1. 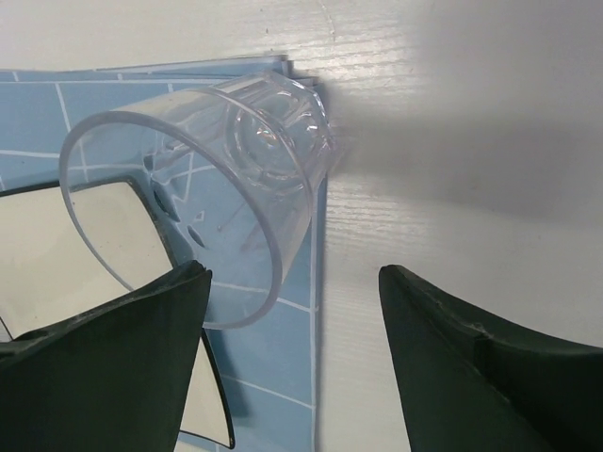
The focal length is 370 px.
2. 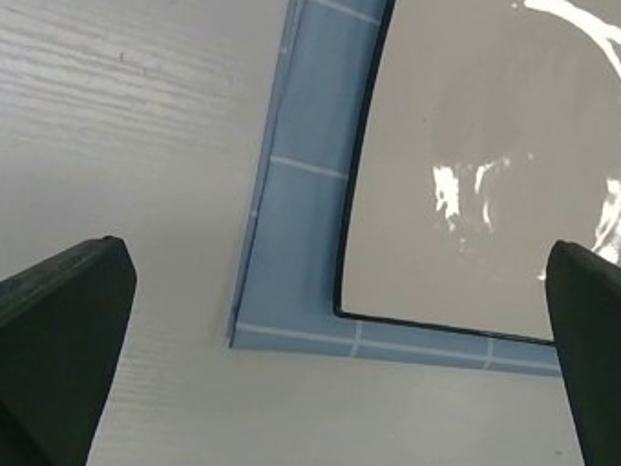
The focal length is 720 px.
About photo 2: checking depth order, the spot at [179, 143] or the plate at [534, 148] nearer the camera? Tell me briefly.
The spot at [179, 143] is nearer the lens.

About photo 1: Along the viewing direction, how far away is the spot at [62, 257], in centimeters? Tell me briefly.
27.7 centimeters or so.

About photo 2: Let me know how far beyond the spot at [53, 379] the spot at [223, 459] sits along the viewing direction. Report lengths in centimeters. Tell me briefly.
About 24.5 centimeters further away.

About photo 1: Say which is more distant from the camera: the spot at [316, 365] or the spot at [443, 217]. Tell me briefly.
The spot at [316, 365] sits farther back.

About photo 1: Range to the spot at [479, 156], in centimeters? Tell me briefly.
The depth is 17.0 centimeters.

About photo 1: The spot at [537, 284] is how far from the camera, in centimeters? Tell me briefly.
The spot at [537, 284] sits about 19.0 centimeters away.

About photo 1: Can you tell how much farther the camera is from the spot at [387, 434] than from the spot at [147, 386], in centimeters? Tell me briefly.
17.7 centimeters, approximately.

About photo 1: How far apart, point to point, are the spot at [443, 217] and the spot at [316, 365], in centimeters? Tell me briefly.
It comes to 13.5 centimeters.

